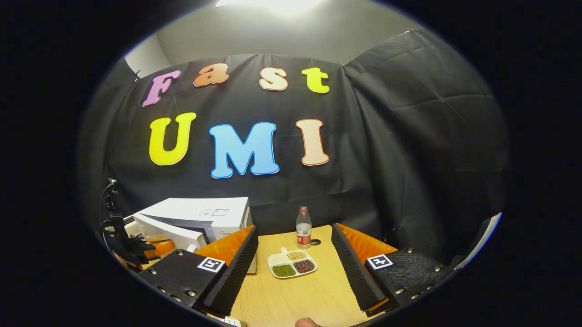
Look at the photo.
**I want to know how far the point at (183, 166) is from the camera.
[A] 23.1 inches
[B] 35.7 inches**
[A] 23.1 inches

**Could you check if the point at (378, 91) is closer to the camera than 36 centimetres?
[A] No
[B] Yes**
[A] No

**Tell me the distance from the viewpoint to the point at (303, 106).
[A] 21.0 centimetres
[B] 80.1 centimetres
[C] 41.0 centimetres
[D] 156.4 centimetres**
[B] 80.1 centimetres

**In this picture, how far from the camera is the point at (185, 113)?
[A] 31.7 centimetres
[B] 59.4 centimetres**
[B] 59.4 centimetres

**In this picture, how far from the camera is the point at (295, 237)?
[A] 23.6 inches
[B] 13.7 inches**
[A] 23.6 inches

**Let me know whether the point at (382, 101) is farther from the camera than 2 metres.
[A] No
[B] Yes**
[A] No

